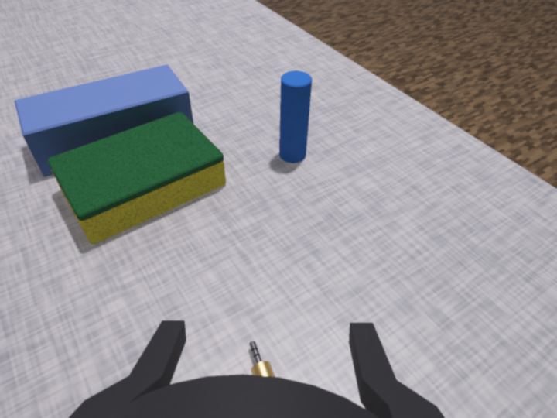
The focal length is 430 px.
Query: The block seen at (98, 111) is the target. How far do I shift sideways and vertically to align?
(A) right 131 mm, then down 60 mm (B) left 131 mm, then up 60 mm (C) right 131 mm, then up 60 mm (D) left 131 mm, then down 60 mm
Result: B
Query: The cylinder is the target. How far do I shift sideways and vertically to align?
(A) right 10 mm, then up 58 mm (B) right 10 mm, then down 58 mm
Result: A
Query: The surface at (39, 50) is the target. How far do I shift sideways and vertically to align?
(A) left 263 mm, then down 103 mm (B) left 263 mm, then up 103 mm (C) right 263 mm, then down 103 mm (D) right 263 mm, then up 103 mm
Result: B
